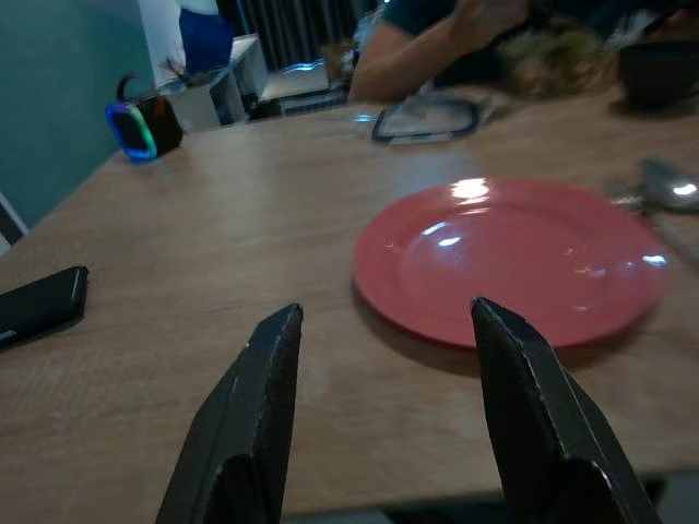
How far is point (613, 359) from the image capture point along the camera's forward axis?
24.0 cm

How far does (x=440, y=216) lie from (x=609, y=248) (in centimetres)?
12.6

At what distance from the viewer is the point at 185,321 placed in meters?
0.341

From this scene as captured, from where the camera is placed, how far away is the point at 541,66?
577 mm

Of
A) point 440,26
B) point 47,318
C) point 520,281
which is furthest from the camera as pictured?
point 440,26

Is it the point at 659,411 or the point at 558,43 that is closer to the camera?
the point at 659,411

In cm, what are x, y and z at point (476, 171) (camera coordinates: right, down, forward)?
(12.4, -8.8, 45.1)

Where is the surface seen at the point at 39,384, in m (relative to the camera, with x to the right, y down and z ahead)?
(-0.219, 0.088, 0.311)

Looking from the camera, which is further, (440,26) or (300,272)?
(440,26)

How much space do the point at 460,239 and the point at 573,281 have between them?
88 mm

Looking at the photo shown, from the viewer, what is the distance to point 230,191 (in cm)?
52.6

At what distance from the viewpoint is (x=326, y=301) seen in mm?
329

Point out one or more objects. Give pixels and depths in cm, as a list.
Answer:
- pink plate [513, 255]: 31.7 cm

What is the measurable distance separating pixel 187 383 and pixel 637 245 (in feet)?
1.014

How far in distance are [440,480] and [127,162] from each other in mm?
672

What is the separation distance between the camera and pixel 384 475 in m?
0.215

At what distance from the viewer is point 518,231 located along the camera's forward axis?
1.110ft

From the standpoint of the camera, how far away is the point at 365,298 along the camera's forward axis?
29.7 centimetres
